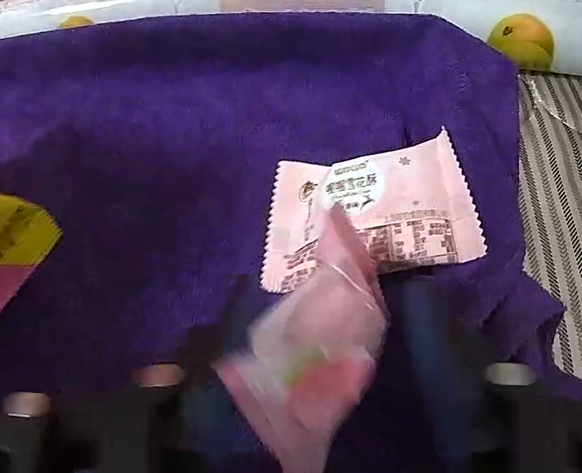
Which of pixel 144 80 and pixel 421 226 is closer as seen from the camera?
pixel 421 226

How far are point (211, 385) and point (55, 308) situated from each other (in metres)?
0.116

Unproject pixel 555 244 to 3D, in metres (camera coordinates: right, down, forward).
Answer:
(0.112, 0.006, 0.172)

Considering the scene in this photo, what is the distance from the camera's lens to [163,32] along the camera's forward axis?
21.0 cm

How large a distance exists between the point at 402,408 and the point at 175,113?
16.6 centimetres

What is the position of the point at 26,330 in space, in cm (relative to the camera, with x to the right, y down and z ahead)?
(-10.7, 4.1, 16.0)

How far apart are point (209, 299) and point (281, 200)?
0.048 metres

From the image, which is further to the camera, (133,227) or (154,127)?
(154,127)

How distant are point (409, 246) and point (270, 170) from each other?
0.236 ft

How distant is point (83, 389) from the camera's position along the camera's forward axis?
149 mm

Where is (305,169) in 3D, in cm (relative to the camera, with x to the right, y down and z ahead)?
(0.6, -2.7, 18.2)

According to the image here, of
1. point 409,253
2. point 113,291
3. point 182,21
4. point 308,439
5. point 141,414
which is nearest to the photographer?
point 141,414

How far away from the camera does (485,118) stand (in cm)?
17.1

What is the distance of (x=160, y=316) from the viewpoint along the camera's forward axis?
0.163 metres

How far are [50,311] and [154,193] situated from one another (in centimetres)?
6.8

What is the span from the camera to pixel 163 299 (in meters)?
0.167

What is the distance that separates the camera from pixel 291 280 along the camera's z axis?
0.164 metres

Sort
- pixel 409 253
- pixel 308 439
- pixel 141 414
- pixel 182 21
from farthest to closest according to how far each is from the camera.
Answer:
pixel 182 21 → pixel 409 253 → pixel 308 439 → pixel 141 414

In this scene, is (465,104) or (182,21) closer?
(465,104)

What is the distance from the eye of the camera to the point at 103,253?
178mm

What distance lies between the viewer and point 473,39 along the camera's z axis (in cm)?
18.7

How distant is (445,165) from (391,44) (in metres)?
0.082

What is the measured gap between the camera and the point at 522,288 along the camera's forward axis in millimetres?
120
